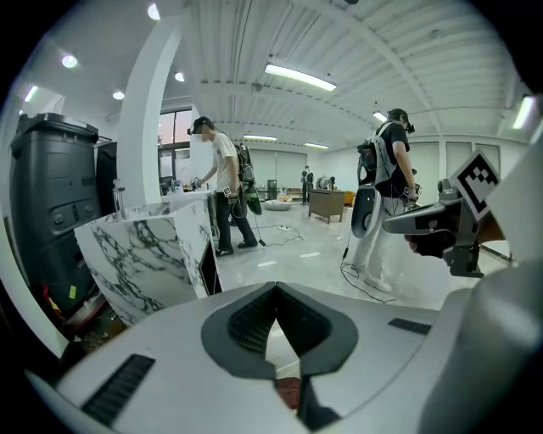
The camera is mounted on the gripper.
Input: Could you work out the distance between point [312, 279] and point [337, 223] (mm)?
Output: 2090 mm
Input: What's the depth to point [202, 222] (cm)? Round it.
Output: 56 cm
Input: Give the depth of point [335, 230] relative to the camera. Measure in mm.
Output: 2372 mm
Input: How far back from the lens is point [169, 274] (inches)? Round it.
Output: 12 in
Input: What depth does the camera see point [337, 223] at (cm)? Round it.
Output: 284 cm
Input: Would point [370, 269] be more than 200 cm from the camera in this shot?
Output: no
